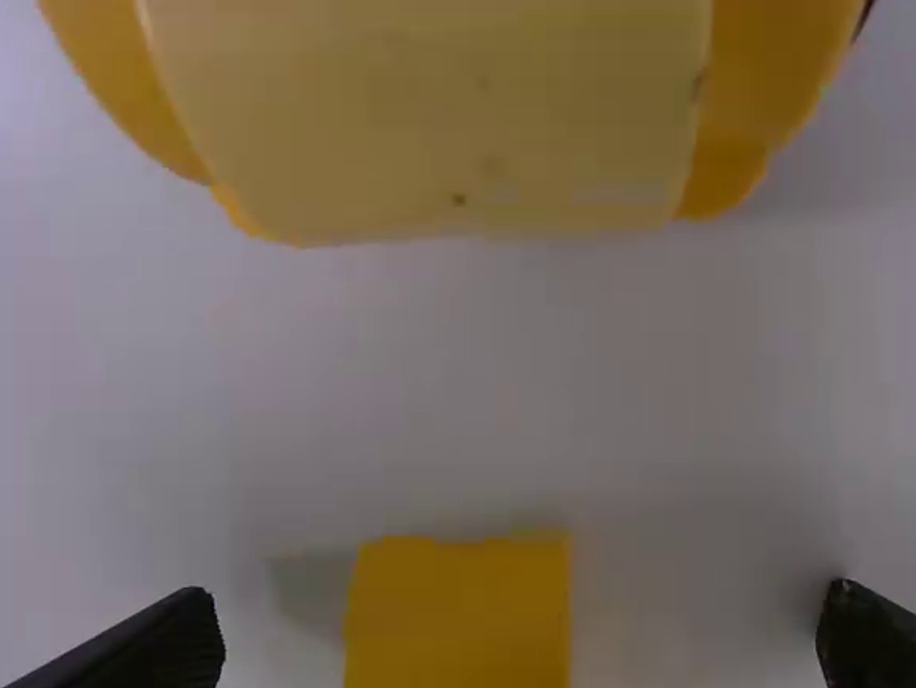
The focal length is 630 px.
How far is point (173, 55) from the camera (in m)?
0.034
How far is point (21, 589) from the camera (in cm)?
10.8
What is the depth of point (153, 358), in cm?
8.6
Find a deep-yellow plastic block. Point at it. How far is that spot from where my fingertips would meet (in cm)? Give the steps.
Where the fingertips would meet: pixel (517, 620), depth ≈ 9.5 cm
Deep-yellow plastic block: pixel (458, 647), depth ≈ 8.1 cm
Forward = object depth - fingertip depth = 8.1 - 9.5 = -1.4 cm
Right of the fingertips ≈ -0.8 cm
Down from the fingertips ≈ -0.1 cm
Straight-line distance = sqrt(forward^2 + right^2 + down^2) = sqrt((-1.4)^2 + (-0.8)^2 + (-0.1)^2) = 1.6 cm
